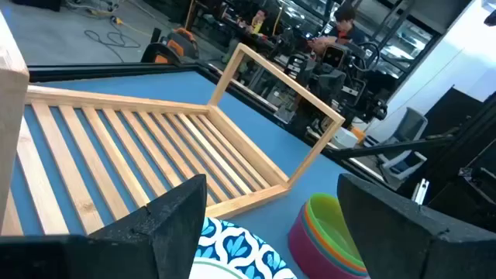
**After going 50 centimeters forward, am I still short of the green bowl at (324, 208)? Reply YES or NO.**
NO

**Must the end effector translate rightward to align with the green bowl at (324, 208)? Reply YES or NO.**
YES

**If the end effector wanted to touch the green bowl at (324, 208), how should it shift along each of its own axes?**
right by 10.4 centimeters, down by 17.6 centimeters, forward by 23.3 centimeters

